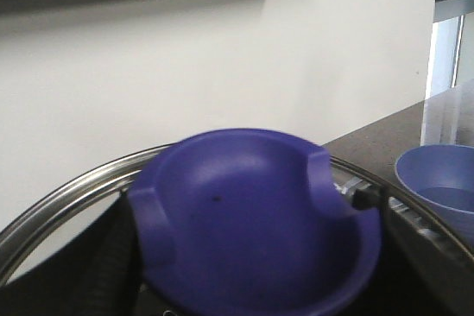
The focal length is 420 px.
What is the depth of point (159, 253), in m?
0.09
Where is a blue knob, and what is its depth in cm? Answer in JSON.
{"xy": [254, 222], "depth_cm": 11.0}
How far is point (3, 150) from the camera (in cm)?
40.9
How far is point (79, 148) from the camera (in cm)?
45.1
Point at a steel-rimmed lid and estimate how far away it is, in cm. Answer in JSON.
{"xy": [55, 204], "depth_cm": 15.9}
